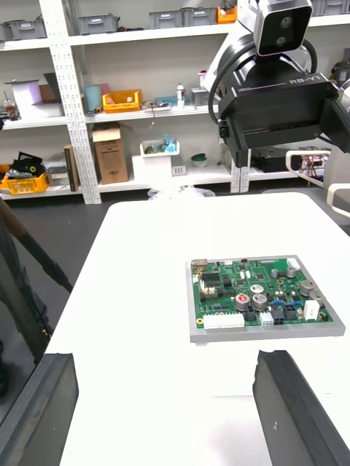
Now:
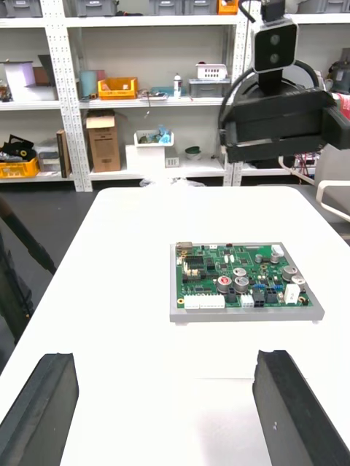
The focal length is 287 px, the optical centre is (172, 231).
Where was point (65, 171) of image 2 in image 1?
[73, 184]
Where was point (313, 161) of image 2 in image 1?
[320, 162]
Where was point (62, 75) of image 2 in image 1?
[67, 91]
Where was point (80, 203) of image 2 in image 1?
[90, 215]
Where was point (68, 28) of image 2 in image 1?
[71, 46]
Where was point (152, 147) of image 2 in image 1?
[158, 157]
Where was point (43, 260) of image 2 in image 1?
[57, 276]
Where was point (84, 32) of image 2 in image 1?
[88, 49]
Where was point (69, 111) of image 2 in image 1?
[76, 126]
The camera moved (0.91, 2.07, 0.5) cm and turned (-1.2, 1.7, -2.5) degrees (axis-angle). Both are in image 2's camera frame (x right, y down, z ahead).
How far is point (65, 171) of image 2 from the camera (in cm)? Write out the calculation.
In image 1: (73, 184)
Lens distortion: small
With the camera's turn undone = (73, 184) rotated by (1.2, -1.7, 2.5) degrees = (65, 173)
Shift in y = 173 − 171 = 2 px, too small to triangulate
Estimated depth ≈ 257.5 cm
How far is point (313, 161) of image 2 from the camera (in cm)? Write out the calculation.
In image 1: (320, 162)
Lens distortion: small
With the camera's turn undone = (320, 162) rotated by (1.2, -1.7, 2.5) degrees = (313, 163)
Shift in y = 163 − 161 = 2 px, too small to triangulate
Estimated depth ≈ 270.2 cm
